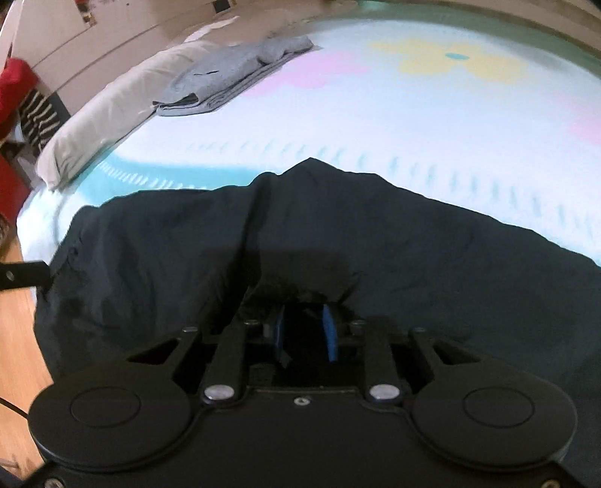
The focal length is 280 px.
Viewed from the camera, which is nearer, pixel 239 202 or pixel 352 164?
pixel 239 202

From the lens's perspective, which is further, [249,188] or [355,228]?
[249,188]

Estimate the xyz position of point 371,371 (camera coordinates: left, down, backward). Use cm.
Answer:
(-1.6, 3.1, -6.4)

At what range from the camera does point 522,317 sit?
10.9cm

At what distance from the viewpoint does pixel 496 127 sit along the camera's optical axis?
24.1cm

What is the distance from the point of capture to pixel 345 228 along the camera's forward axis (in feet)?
0.538

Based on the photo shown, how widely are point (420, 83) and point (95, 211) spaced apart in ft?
1.456

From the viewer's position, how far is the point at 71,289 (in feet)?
0.619

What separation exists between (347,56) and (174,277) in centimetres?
48.7

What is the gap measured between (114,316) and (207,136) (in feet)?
0.881

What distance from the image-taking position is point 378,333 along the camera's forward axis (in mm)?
85

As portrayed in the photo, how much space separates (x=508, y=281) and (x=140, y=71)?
0.716m

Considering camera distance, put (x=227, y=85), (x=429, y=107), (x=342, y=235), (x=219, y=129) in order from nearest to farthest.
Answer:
(x=342, y=235)
(x=429, y=107)
(x=219, y=129)
(x=227, y=85)

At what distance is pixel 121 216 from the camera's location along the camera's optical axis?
0.703 ft

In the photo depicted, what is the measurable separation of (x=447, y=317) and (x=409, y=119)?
234mm

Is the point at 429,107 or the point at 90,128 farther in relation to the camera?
the point at 90,128

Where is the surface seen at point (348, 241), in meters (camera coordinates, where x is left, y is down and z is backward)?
(-0.024, -0.004, -0.156)

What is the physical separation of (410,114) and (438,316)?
9.72 inches

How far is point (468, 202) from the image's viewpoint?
0.628ft

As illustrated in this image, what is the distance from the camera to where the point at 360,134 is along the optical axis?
266 mm

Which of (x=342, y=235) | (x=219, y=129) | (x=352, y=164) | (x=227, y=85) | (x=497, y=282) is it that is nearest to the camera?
(x=497, y=282)

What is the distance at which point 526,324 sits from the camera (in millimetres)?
107

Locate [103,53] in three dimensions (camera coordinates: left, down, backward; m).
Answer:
(0.587, -0.568, -0.497)
